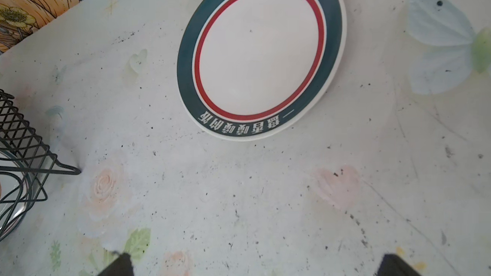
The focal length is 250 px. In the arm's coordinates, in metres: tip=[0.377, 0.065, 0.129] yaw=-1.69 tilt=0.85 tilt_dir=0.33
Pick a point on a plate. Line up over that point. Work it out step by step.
Plate: at (264, 35)
Spot straight below the gripper: (320, 233)
Gap right in the image ≈ -0.041 m
Gap up in the image ≈ 0.176 m
Image right, in the arm's axes = (cos(yaw), sin(yaw)) = (cos(-1.69), sin(-1.69)) = (-0.119, -0.993)
Image up, in the arm's axes = (-sin(yaw), cos(yaw)) = (0.993, -0.119)
Move = gap right × image right + gap up × image up = -0.041 × (-0.119, -0.993) + 0.176 × (0.993, -0.119) = (0.180, 0.020) m
Target = tip + move = (0.377, 0.065) + (0.180, 0.020) = (0.557, 0.085) m
Distance to move = √(0.180² + 0.020²) = 0.181 m
Lined up before the move (within 0.02 m)? 0.181 ≥ 0.02, so no
